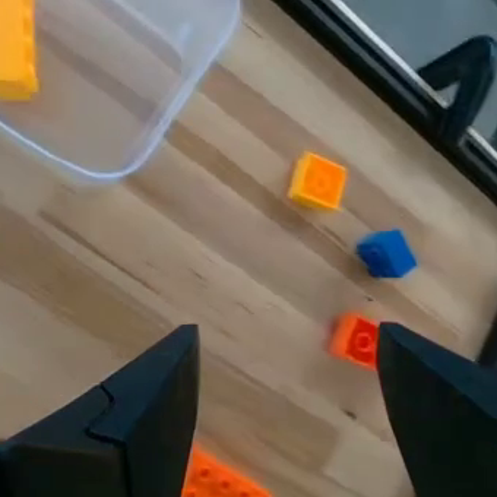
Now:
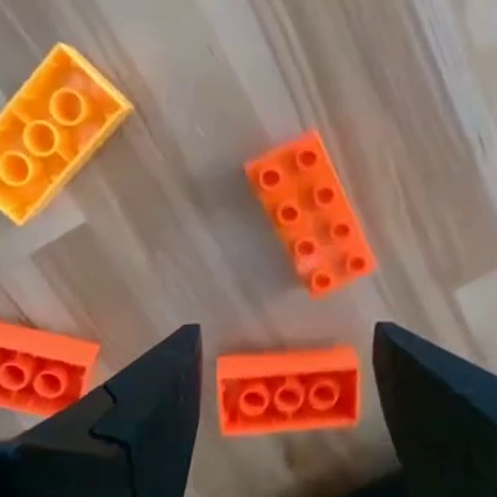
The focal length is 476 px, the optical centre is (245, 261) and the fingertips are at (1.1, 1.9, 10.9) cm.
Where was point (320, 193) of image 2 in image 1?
[221, 484]
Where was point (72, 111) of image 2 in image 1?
out of view
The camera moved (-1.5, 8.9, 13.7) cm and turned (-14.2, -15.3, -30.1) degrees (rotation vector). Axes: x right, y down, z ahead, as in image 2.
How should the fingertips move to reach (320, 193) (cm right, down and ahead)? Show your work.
Match in image 1: (221, 484)
Lens distortion: small
Without the rotation = (221, 484) rotated by (14.2, 15.3, 30.1) degrees = (269, 350)
Parallax in y = 350 − 193 = 157 px
Pixels from centre = 350 − 261 = 89 px
Depth = (focal length × move down − pixels from centre × move ahead) ÷ parallax = (476 × 8.9 − 89 × 13.7) ÷ 157 = (4236.4 − 1219.3) ÷ 157 = 3017.1 ÷ 157 = 19.2 cm
Right of the camera = (x − centre x) × depth ÷ focal length = (320 − 245) × 19.2 ÷ 476 = 3.0 cm
Down from the camera = (y − centre y) × depth ÷ focal length = (193 − 261) × 19.2 ÷ 476 = -2.7 cm
From the fingertips = (right, down, depth) − fingertips = (3.0, -2.7, 19.2) − (1.1, 1.9, 10.9) = (1.9, -4.6, 8.3) cm
Would closing now pinch that exact spot? no
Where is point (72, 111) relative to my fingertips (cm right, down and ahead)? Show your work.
Match in image 1: out of view, so can't triangulate
Depth ≈ 18.0 cm
Right of the camera = (x − centre x) × depth ÷ focal length = (72 − 245) × 18.0 ÷ 476 = -6.5 cm
Down from the camera = (y − centre y) × depth ÷ focal length = (111 − 261) × 18.0 ÷ 476 = -5.7 cm
From the fingertips = (right, down, depth) − fingertips = (-6.5, -5.7, 18.0) − (1.1, 1.9, 10.9) = (-7.6, -7.6, 7.1) cm
Would closing now pinch that exact spot? no
